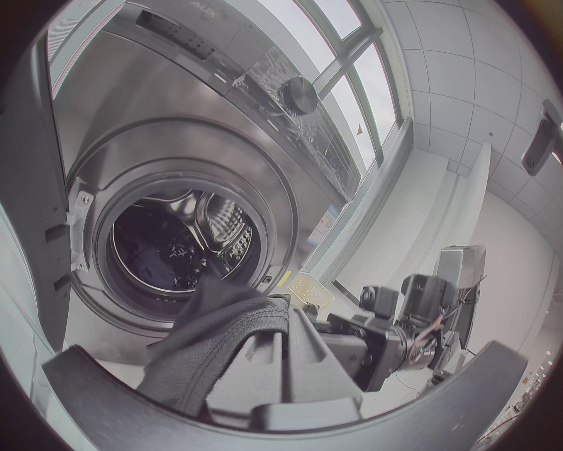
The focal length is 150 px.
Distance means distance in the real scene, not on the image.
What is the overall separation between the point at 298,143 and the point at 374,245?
2485 millimetres

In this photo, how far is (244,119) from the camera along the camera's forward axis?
0.174 meters

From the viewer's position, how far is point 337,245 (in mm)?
2043

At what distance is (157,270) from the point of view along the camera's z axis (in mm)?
302

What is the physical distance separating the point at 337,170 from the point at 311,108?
148 mm

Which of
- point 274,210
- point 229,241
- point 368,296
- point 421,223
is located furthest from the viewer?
point 421,223

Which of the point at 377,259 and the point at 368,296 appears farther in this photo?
the point at 377,259

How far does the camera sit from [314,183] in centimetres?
29.8

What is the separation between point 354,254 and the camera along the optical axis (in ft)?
7.788

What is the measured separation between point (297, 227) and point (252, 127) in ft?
0.720

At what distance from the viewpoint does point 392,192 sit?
2.163 metres

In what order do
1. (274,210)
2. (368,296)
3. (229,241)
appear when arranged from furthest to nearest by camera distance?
(229,241) > (274,210) > (368,296)

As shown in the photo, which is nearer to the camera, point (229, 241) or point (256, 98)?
point (256, 98)

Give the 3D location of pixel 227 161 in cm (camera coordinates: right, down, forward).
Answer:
(-7.6, -9.1, 20.1)

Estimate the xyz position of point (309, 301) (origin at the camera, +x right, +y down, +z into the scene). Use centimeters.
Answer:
(20.0, 52.9, 98.8)

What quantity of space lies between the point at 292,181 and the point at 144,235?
502mm

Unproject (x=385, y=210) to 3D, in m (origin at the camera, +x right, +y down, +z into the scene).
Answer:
(1.697, -0.242, 2.177)

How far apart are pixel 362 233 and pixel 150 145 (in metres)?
2.489

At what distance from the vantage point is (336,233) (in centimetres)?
206.0

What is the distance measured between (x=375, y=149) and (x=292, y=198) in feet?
7.339

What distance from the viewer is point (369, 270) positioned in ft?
7.098

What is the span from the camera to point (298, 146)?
0.767 ft

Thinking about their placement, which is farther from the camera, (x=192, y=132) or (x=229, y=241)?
(x=229, y=241)
